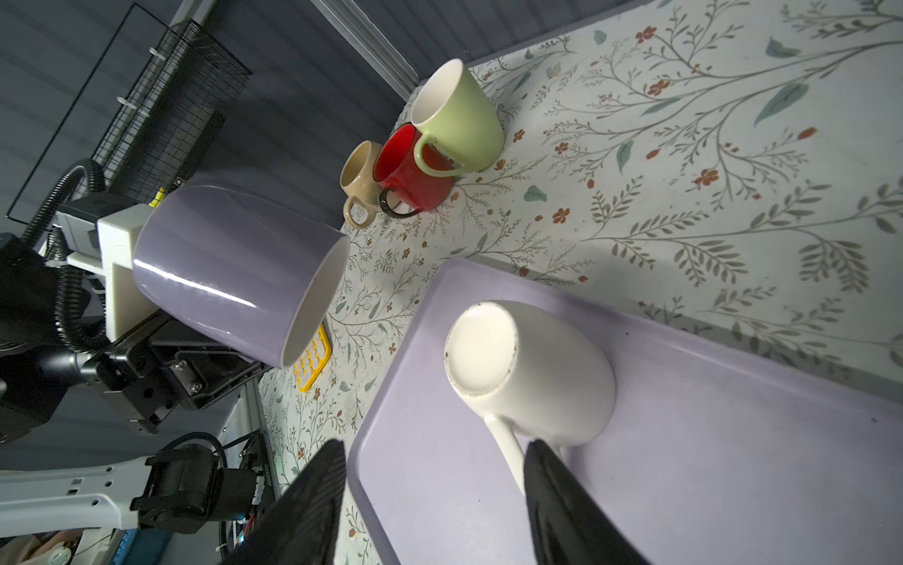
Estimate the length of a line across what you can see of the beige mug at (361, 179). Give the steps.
Physical size ≈ 16.1 cm
Endpoints: (361, 142), (361, 229)
Apparent size = 229 − 142 = 87 px
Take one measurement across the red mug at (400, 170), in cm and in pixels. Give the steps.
Physical size ≈ 11.2 cm
Endpoints: (383, 146), (429, 209)
Apparent size = √((429 − 383)² + (209 − 146)²) = 78 px
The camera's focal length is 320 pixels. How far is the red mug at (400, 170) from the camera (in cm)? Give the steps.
Distance from the camera = focal length × physical size / apparent size = 320 × 11.2 / 78 = 45.9 cm
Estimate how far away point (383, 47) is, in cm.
70.5
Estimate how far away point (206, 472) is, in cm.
43.7
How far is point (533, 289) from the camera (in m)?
0.288
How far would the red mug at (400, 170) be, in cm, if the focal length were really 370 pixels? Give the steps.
Distance from the camera = focal length × physical size / apparent size = 370 × 11.2 / 78 = 53.1 cm
